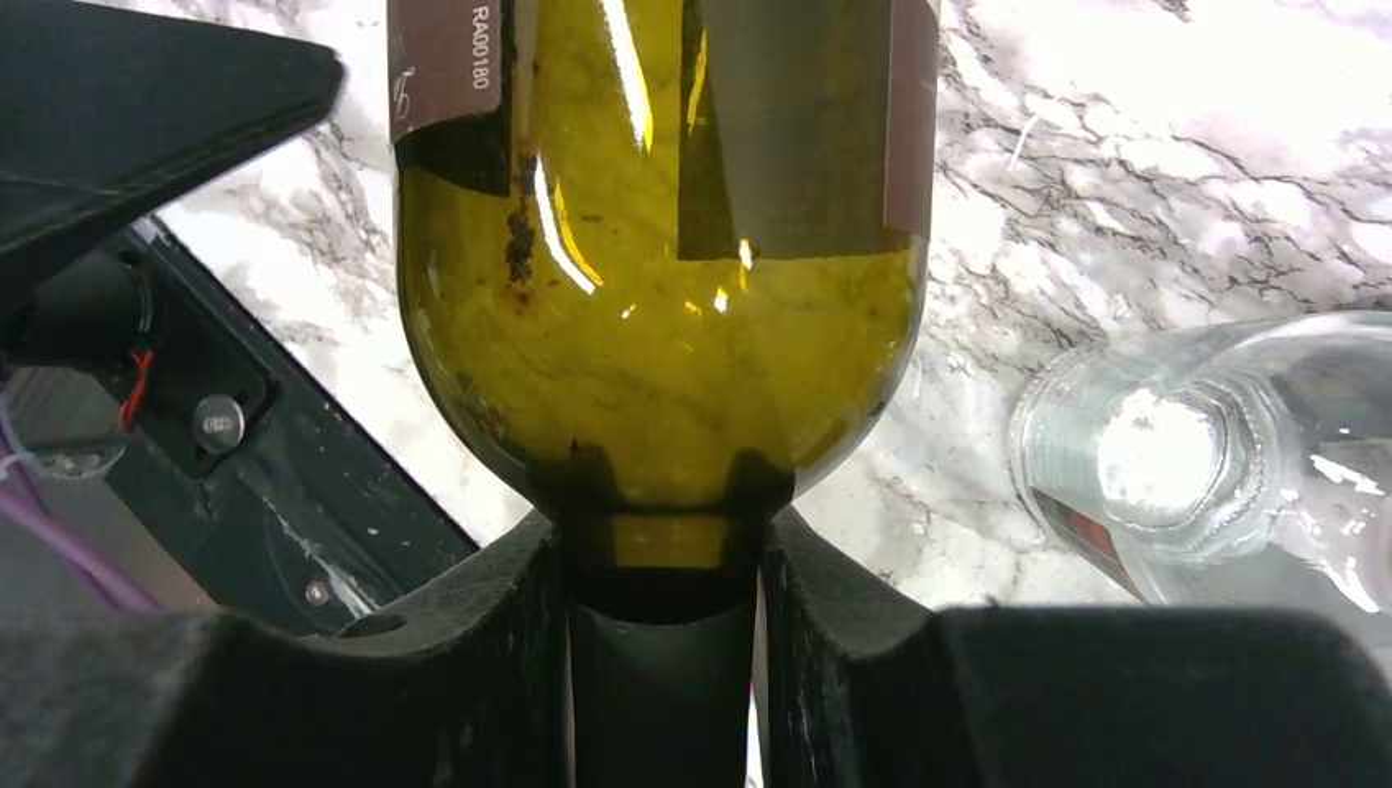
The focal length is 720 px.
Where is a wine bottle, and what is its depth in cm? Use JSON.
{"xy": [663, 151], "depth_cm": 8.4}
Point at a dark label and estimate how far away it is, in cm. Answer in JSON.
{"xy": [442, 32], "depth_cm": 8.8}
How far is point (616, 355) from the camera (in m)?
0.089
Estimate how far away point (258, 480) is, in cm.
36.6
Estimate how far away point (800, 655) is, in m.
0.073
